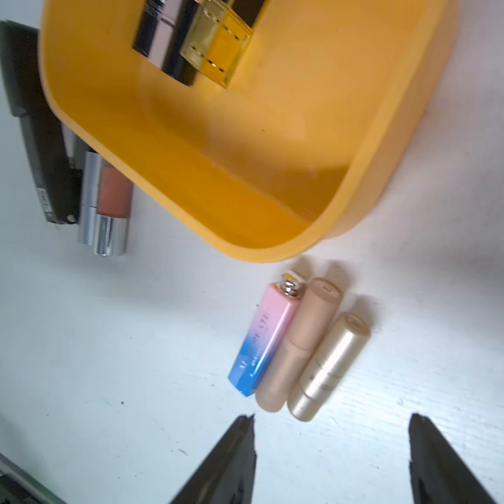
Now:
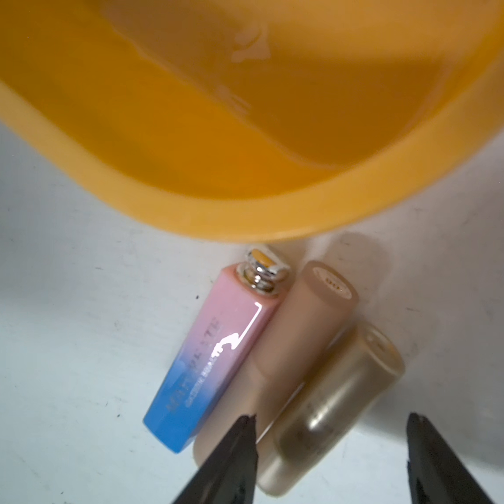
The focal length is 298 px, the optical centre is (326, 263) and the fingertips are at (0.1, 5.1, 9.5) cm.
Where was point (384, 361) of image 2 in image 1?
[359, 334]
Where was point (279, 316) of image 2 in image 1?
[300, 311]
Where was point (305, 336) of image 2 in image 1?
[314, 320]
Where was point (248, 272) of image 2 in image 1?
[283, 286]
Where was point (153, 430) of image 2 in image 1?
[234, 384]
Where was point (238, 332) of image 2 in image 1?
[278, 320]
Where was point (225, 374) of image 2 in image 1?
[273, 346]
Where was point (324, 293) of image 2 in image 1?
[323, 295]
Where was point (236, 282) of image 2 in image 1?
[276, 291]
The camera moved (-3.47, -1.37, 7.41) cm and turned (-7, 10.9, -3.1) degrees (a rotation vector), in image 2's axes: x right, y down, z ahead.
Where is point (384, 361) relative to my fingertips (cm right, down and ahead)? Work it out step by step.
In image 1: (359, 334)
Lens distortion: small
Corrected for the turn = (359, 334) rotated by (7, -10.9, 3.1) degrees = (299, 296)
Parallax in x = 299 - 384 = -85 px
Pixels from centre = 299 - 326 = -27 px
Depth = (focal length * move right - pixels from centre * move ahead) / parallax = (298 * (-3.47) - (-27) * 7.41) / (-85) = (-1034.06 - (-200.07)) / (-85) = -833.99 / (-85) = 9.8 cm
Right of the camera: about 1.9 cm
Down from the camera: about 3.0 cm
From the fingertips = (right, down, depth) - fingertips = (1.9, 3.0, 9.8) - (0.1, 5.1, 9.5) = (1.8, -2.1, 0.3) cm
Between the fingers? maybe
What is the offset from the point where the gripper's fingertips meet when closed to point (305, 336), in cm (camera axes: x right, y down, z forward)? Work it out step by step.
In image 1: (314, 320)
Lens distortion: small
Corrected for the turn = (314, 320) rotated by (7, -10.9, 3.1) degrees = (255, 282)
Parallax in y = 282 - 336 = -54 px
Pixels from centre = 282 - 263 = 19 px
Depth = (focal length * move down - pixels from centre * move ahead) / parallax = (298 * (-1.37) - 19 * 7.41) / (-54) = (-408.26 - 140.79) / (-54) = -549.05 / (-54) = 10.2 cm
Right of the camera: about -0.7 cm
Down from the camera: about 2.3 cm
From the fingertips = (right, down, depth) - fingertips = (-0.7, 2.3, 10.2) - (0.1, 5.1, 9.5) = (-0.8, -2.8, 0.7) cm
Between the fingers? no
